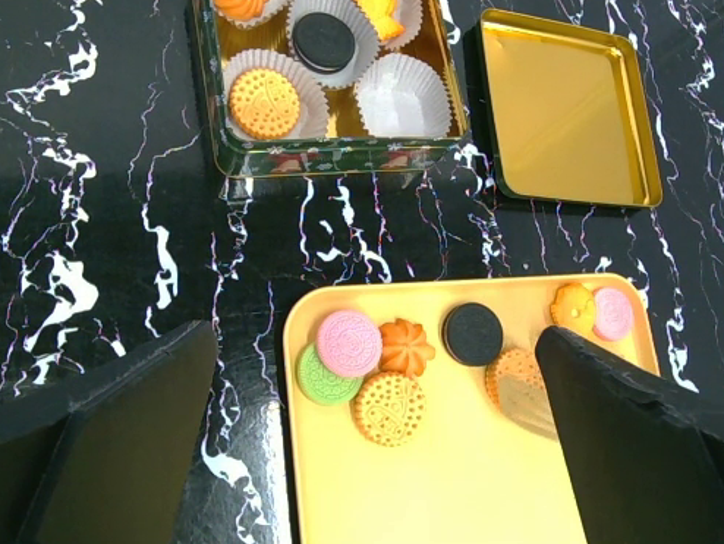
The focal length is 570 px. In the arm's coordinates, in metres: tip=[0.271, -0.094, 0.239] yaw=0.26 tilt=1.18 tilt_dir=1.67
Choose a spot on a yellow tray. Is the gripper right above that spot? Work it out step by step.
Yellow tray: pixel (459, 519)
Where the gripper would land: (242, 392)
Error right in the image: about 0.151 m
Error up in the image: about -0.078 m
Image right, in the arm's axes = (cos(yaw), sin(yaw)) = (cos(0.26), sin(0.26)) = (0.966, 0.257)
Image up, in the arm's axes = (-sin(yaw), cos(yaw)) = (-0.257, 0.966)
Move = error right * image right + error up * image up = 0.151 * (0.966, 0.257) + (-0.078) * (-0.257, 0.966) = (0.166, -0.037) m
New position = tip + move = (0.271, -0.094) + (0.166, -0.037) = (0.437, -0.131) m
Distance to move = sqrt(0.166^2 + (-0.037)^2) = 0.170 m
Lined up (within 0.02 m)? 0.170 >= 0.02, so no
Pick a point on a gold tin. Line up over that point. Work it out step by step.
Gold tin: pixel (573, 134)
Where the gripper would land: (242, 392)
Error right in the image: about 0.275 m
Error up in the image: about 0.239 m
Image right, in the arm's axes = (cos(yaw), sin(yaw)) = (cos(0.26), sin(0.26)) = (0.966, 0.257)
Image up, in the arm's axes = (-sin(yaw), cos(yaw)) = (-0.257, 0.966)
Move = error right * image right + error up * image up = 0.275 * (0.966, 0.257) + 0.239 * (-0.257, 0.966) = (0.204, 0.302) m
New position = tip + move = (0.271, -0.094) + (0.204, 0.302) = (0.475, 0.208) m
Distance to move = sqrt(0.204^2 + 0.302^2) = 0.364 m
Lined up before moving (within 0.02 m)? 0.364 >= 0.02, so no
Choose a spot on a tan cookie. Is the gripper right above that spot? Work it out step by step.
Tan cookie: pixel (263, 97)
Where the gripper would land: (242, 392)
Error right in the image: about -0.007 m (measured in the arm's xy plane; from this camera angle, the point appears right of the landing spot)
Error up in the image: about 0.193 m
Image right, in the arm's axes = (cos(yaw), sin(yaw)) = (cos(0.26), sin(0.26)) = (0.966, 0.257)
Image up, in the arm's axes = (-sin(yaw), cos(yaw)) = (-0.257, 0.966)
Move = error right * image right + error up * image up = -0.007 * (0.966, 0.257) + 0.193 * (-0.257, 0.966) = (-0.056, 0.185) m
New position = tip + move = (0.271, -0.094) + (-0.056, 0.185) = (0.215, 0.091) m
Distance to move = sqrt((-0.056)^2 + 0.185^2) = 0.193 m
Lined up (within 0.02 m)? 0.193 >= 0.02, so no
